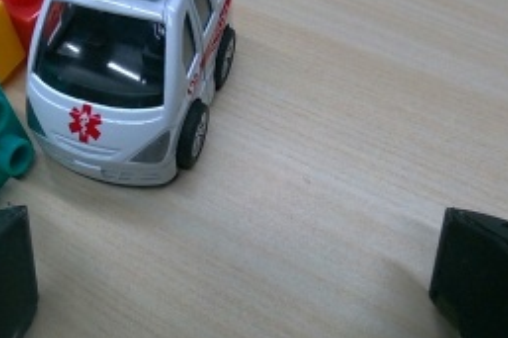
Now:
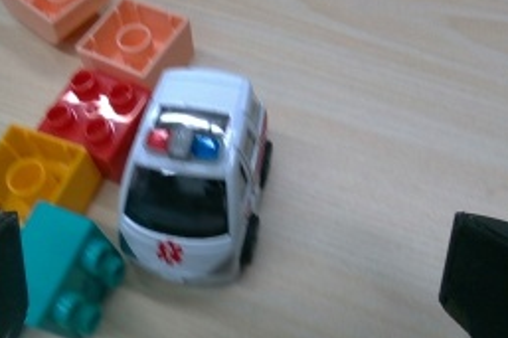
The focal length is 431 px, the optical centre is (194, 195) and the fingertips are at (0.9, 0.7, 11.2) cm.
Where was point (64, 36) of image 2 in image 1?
out of view
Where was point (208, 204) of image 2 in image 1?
[140, 62]
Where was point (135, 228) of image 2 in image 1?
[45, 90]
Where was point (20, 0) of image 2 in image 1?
out of view
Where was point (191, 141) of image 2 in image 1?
out of view
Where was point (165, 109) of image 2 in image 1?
out of view
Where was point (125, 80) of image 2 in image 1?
out of view
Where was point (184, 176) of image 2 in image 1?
[111, 14]
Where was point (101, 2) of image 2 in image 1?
out of view
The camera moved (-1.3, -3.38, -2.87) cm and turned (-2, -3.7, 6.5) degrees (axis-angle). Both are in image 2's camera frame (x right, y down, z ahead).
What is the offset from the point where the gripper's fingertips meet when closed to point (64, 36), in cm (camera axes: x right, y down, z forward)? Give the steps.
Match in image 1: out of view, so can't triangulate
Estimated depth ~ 18.0 cm
Right of the camera = (x - centre x) * depth / focal length = (64 - 194) * 18.0 / 431 = -5.4 cm
Down from the camera = (y - centre y) * depth / focal length = (36 - 195) * 18.0 / 431 = -6.6 cm
Offset = (right, down, depth) - fingertips = (-5.4, -6.6, 18.0) - (0.9, 0.7, 11.2) = (-6.3, -7.3, 6.8) cm
Would the fingertips close on that exact spot? no
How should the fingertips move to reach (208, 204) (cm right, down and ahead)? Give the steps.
Match in image 1: (140, 62)
Lens distortion: small
Without the rotation = (140, 62) rotated by (2, 3.7, -6.5) degrees = (152, 52)
Shift in y = 52 - 204 = -152 px
Pixels from centre = 52 - 195 = -143 px
Depth = (focal length * move down - pixels from centre * move ahead) / shift = (431 * (-3.38) - (-143) * (-2.87)) / (-152) = (-1456.78 - 410.41) / (-152) = -1867.19 / (-152) = 12.3 cm
Right of the camera = (x - centre x) * depth / focal length = (208 - 194) * 12.3 / 431 = 0.4 cm
Down from the camera = (y - centre y) * depth / focal length = (204 - 195) * 12.3 / 431 = 0.3 cm
Offset = (right, down, depth) - fingertips = (0.4, 0.3, 12.3) - (0.9, 0.7, 11.2) = (-0.5, -0.4, 1.1) cm
Would the fingertips close on that exact spot? maybe
